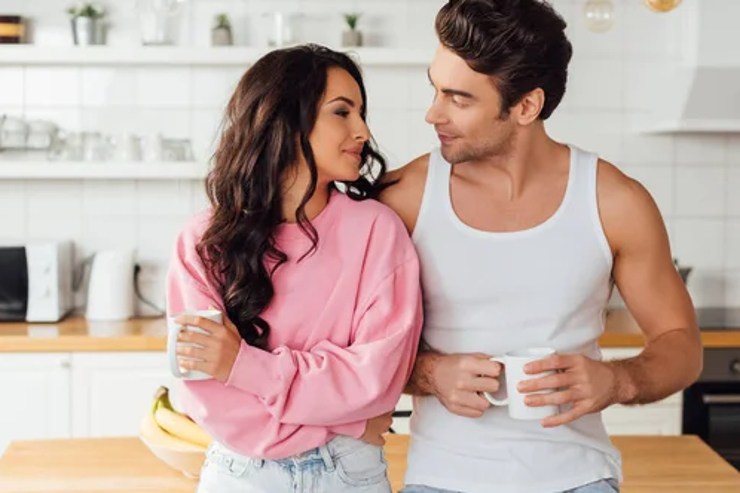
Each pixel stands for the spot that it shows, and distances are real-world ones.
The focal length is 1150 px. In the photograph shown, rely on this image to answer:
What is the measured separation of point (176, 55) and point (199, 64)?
0.15 metres

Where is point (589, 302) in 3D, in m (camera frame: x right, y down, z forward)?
(0.35, 0.09, 1.86)

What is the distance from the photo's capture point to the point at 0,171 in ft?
12.9

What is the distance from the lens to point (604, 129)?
428cm

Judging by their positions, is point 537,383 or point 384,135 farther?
point 384,135

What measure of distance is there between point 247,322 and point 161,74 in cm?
260

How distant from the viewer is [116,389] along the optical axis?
3661mm

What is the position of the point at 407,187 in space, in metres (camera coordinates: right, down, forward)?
(0.06, -0.10, 1.91)

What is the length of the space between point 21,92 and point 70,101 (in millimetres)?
177

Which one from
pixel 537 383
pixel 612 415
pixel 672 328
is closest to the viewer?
pixel 537 383

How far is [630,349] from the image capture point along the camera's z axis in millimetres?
3707

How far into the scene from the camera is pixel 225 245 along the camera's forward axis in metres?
1.74

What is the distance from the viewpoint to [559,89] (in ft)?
6.20

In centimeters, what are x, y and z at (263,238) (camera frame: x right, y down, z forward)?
(-16, -1, 174)

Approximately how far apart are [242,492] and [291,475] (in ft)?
0.25

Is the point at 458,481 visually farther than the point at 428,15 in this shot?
No

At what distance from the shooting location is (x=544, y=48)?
1.82 m

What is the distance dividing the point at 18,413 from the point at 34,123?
41.4 inches

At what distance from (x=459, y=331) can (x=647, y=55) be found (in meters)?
2.73

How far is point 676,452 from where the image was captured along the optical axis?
2.38 meters

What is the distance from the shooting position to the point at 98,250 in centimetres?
420

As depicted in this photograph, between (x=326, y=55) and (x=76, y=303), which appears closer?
(x=326, y=55)

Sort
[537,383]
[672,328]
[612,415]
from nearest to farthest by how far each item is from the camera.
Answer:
1. [537,383]
2. [672,328]
3. [612,415]
